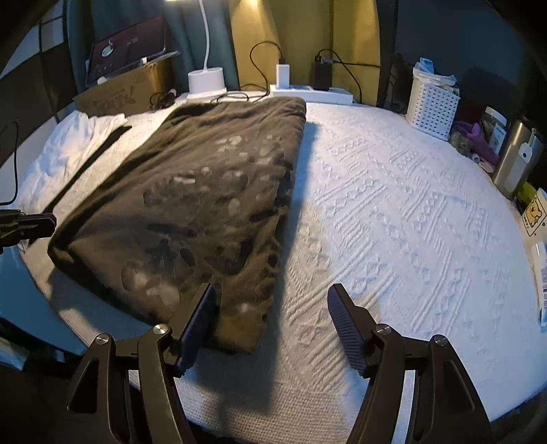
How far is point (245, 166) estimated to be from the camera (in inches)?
7.18

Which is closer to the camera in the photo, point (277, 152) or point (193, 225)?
point (193, 225)

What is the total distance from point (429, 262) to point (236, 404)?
182 mm

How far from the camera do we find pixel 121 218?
144mm

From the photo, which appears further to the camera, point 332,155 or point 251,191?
point 332,155

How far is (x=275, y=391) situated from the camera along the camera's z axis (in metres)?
0.097

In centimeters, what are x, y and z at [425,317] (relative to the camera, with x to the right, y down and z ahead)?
(11.4, 6.3, 11.7)

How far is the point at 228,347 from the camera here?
0.339ft

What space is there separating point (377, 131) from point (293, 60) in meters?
0.268

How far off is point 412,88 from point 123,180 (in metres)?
0.557

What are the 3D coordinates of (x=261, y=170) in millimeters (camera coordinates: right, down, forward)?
(-10, -55, 179)

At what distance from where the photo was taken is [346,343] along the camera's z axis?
0.277 feet

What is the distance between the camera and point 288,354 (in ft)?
0.368

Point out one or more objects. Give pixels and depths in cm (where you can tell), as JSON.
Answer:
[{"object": "white basket", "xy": [432, 102]}, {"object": "garment", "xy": [205, 191], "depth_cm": 16.4}, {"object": "cardboard box", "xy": [127, 96], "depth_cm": 35.0}]

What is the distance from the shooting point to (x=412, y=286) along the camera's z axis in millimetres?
133

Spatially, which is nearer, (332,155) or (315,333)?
(315,333)

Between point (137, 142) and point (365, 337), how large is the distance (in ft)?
1.351

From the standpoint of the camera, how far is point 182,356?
0.208 feet
